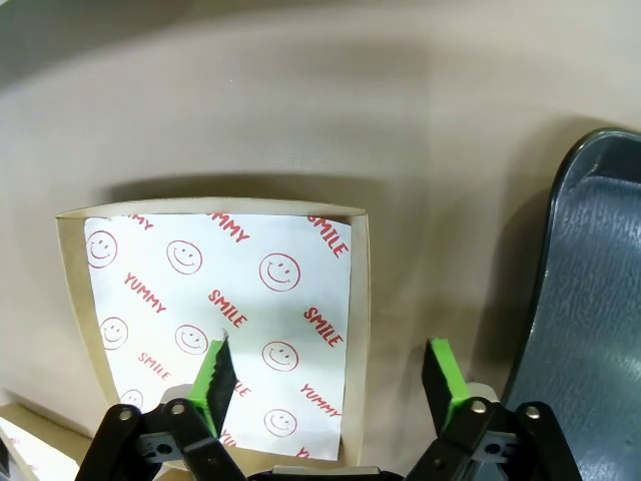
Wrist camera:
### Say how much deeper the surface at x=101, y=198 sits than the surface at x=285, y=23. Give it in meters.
Approx. 0.033 metres

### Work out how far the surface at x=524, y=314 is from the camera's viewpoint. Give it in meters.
Approx. 0.150 metres

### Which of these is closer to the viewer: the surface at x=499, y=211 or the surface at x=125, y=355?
The surface at x=499, y=211

